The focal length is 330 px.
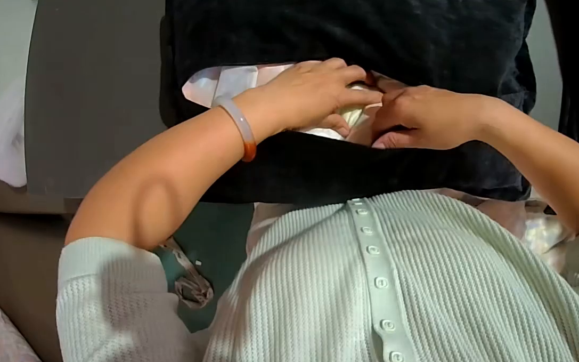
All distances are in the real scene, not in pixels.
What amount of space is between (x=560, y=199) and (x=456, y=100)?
0.14 metres

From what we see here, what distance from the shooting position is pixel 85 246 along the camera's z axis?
198mm

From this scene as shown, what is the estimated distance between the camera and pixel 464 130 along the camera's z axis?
256 millimetres

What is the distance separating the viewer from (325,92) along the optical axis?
33.9cm

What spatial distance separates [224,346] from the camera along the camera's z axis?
7.93 inches

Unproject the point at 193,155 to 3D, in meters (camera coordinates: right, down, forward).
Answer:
(-0.080, -0.020, 0.264)

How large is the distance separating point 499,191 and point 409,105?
25.1cm

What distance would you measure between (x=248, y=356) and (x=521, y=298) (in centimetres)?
19.8

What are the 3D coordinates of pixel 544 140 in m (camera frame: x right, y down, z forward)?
(0.224, -0.032, 0.224)

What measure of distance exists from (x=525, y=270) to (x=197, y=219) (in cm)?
139.6

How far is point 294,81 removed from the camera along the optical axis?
0.34 metres

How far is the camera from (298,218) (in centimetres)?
38.3

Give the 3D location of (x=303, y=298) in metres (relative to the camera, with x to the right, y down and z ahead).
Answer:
(0.009, 0.086, 0.229)

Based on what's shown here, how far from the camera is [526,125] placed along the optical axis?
0.23 m

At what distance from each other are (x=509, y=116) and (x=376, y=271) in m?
0.18

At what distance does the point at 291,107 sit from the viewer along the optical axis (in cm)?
31.7

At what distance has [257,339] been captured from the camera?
20.1cm
